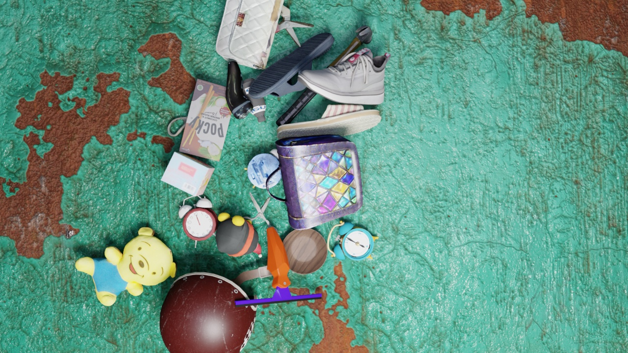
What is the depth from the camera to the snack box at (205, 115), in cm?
113.7
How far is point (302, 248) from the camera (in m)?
1.147
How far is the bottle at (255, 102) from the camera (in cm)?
114.3
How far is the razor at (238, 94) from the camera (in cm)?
110.3
